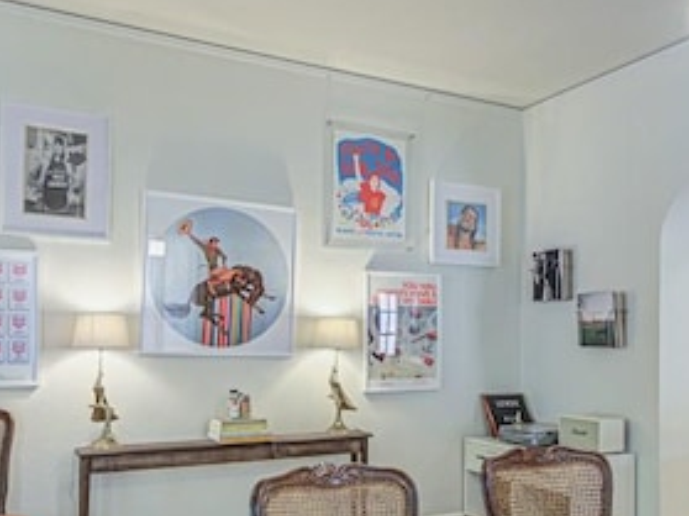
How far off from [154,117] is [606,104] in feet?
7.86

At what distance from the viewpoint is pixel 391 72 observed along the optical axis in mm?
4501

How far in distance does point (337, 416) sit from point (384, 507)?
234cm

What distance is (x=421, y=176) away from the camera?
470 cm

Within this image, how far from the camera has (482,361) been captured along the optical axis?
4.74 metres

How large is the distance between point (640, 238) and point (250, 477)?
242 centimetres

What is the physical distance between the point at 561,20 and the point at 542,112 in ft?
3.96

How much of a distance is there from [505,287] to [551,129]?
101 centimetres

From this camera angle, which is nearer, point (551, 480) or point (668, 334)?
point (551, 480)

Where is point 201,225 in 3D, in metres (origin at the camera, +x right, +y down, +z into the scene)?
(-0.70, -0.14, 4.10)

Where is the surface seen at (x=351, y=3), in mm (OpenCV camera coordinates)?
(54, -1115, 3646)

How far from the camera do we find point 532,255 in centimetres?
481

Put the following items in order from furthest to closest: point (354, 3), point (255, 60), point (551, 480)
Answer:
1. point (255, 60)
2. point (354, 3)
3. point (551, 480)

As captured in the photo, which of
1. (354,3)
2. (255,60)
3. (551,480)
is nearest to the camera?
(551,480)

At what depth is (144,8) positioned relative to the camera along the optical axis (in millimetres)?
3828

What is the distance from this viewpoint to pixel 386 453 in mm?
4416

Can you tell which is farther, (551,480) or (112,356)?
(112,356)

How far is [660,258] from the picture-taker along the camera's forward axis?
384 cm

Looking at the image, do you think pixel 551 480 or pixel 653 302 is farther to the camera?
pixel 653 302

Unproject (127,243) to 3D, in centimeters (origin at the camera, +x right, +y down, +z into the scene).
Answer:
(-103, -5, 397)

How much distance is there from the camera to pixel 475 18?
3728mm

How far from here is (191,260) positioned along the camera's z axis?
13.3 ft

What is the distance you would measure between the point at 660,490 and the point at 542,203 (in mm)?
1912
